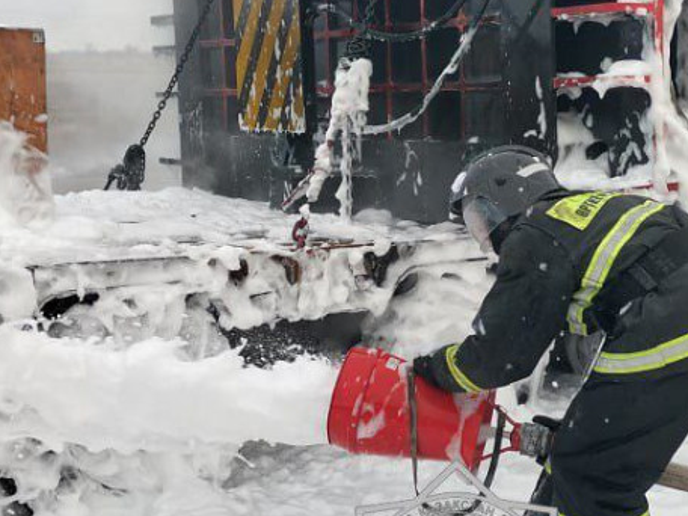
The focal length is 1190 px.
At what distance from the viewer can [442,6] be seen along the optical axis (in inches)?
224

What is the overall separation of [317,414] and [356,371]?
0.37 meters

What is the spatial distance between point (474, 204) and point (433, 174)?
2.12m

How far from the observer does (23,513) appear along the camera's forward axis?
418 centimetres

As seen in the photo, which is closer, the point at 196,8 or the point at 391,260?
the point at 391,260

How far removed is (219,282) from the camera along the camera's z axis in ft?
14.2

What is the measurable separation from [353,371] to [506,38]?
2423 mm

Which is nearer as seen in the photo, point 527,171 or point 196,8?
point 527,171

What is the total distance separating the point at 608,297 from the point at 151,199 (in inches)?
137

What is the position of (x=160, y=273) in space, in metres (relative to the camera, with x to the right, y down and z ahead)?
(-0.63, 0.05, 4.21)

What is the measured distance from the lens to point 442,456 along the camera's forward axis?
3188mm

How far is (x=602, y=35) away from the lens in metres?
4.97

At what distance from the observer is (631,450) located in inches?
125

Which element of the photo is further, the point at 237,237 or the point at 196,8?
the point at 196,8

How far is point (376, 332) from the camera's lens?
487 cm

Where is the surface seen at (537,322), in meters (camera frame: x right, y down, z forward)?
(0.52, 0.17, 3.14)

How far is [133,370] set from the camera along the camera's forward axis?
388 cm

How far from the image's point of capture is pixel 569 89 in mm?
4944

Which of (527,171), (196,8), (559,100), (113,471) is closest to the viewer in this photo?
(527,171)

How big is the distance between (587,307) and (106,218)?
8.74 feet

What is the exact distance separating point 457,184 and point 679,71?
8.33ft

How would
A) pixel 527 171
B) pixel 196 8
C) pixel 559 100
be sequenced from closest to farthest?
pixel 527 171 → pixel 559 100 → pixel 196 8

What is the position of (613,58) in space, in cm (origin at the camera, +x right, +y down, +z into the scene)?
(113, -84, 493)
